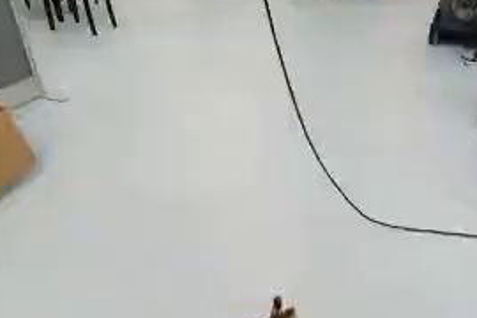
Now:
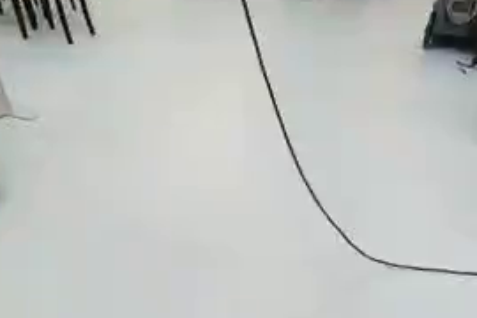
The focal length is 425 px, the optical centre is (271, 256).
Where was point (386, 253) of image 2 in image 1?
[386, 216]
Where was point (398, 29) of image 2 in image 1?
[405, 25]
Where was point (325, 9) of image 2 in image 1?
[337, 7]
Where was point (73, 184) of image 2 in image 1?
[102, 156]
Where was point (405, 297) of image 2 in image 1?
[398, 252]
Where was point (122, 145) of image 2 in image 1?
[145, 125]
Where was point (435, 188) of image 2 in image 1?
[431, 164]
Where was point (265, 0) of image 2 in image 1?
out of view
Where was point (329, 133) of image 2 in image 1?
[335, 117]
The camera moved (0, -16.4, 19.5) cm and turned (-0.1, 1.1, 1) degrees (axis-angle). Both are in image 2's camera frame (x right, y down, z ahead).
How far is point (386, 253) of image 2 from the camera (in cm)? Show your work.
Match in image 1: (386, 216)
Lens distortion: small
Without the rotation = (386, 216) rotated by (0.1, -1.1, -1) degrees = (377, 214)
Disparity in y = 214 − 253 = -39 px
Pixels from centre = 214 − 256 = -42 px
Depth = (focal length × move down − pixels from centre × move ahead) / disparity = (425 × (-16.4) − (-42) × 19.5) / (-39) = (-6970 − (-819)) / (-39) = -6151 / (-39) = 157.7 cm
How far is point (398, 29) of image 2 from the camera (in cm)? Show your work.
Match in image 1: (405, 25)
Lens distortion: small
Without the rotation = (405, 25) rotated by (0.1, -1.1, -1) degrees = (392, 23)
Disparity in x = 392 − 398 = -6 px, too small to triangulate
Depth ≈ 441.5 cm
